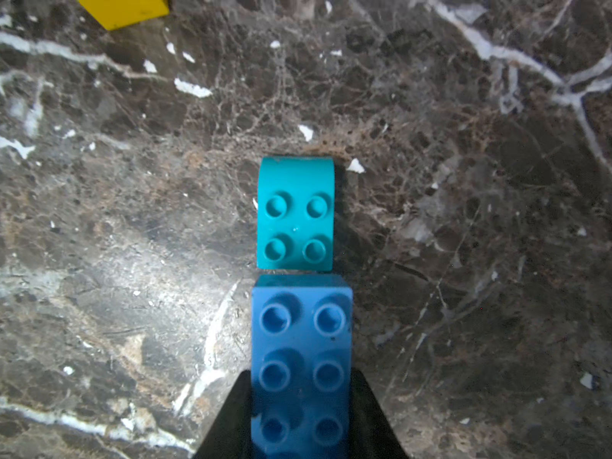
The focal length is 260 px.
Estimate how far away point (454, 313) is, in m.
0.13
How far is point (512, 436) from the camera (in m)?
0.13
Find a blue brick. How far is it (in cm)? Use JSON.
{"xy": [300, 305], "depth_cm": 7.8}
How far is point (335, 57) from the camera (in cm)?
12.2
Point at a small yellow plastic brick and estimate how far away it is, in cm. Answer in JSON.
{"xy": [112, 18], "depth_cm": 11.7}
